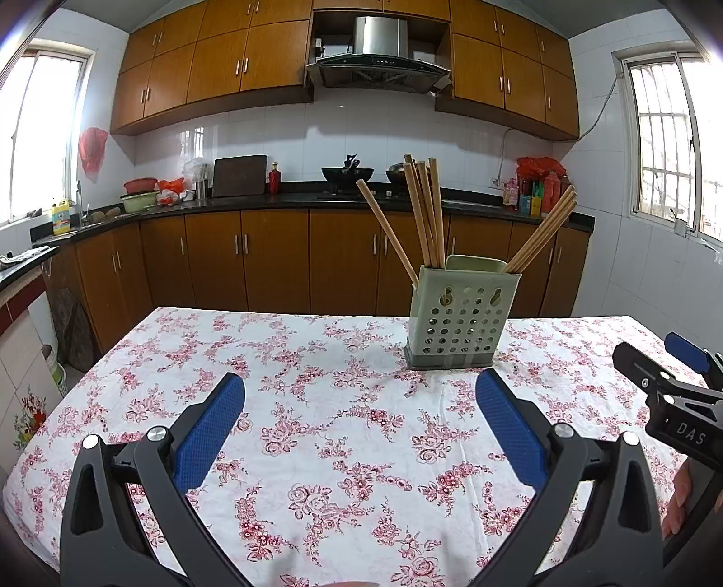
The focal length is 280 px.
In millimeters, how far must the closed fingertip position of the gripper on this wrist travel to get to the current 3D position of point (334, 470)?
154

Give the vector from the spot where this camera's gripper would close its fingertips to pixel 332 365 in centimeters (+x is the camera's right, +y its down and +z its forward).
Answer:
(-3.7, 6.2, 23.7)

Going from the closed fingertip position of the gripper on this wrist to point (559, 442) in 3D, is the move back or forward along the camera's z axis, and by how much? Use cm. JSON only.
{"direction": "back", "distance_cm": 7.5}

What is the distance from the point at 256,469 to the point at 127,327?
1.719 meters

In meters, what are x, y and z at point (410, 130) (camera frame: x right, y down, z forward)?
(0.360, -1.189, 1.765)

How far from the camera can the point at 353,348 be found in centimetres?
40.7

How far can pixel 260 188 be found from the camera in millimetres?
1807

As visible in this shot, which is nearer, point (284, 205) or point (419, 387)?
point (419, 387)

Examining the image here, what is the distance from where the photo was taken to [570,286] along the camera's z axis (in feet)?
5.397

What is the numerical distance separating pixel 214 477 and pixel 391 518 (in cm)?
15.8

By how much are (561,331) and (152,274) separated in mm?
2072

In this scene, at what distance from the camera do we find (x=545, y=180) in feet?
5.250

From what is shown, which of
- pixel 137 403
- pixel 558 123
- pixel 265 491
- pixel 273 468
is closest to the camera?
pixel 265 491

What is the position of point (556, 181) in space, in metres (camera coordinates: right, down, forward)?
(1.413, -0.814, 1.533)

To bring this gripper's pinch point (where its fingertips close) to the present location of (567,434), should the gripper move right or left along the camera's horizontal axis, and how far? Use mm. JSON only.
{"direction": "right", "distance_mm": 61}

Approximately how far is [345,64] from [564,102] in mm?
1650

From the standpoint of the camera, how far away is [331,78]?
4.735 feet

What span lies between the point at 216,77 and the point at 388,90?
1220mm

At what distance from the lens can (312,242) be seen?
147.4 centimetres

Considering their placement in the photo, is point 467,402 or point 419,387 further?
point 419,387

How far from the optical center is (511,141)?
5.854 feet

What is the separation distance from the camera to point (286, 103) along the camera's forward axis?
5.312 feet

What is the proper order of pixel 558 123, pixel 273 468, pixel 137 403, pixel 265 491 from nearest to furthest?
pixel 265 491 < pixel 273 468 < pixel 137 403 < pixel 558 123

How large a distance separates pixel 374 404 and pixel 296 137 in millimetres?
1973

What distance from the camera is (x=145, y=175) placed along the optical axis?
1.726 m

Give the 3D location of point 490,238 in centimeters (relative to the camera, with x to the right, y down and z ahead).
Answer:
(76.9, -32.7, 150.8)

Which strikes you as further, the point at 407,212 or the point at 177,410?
the point at 407,212
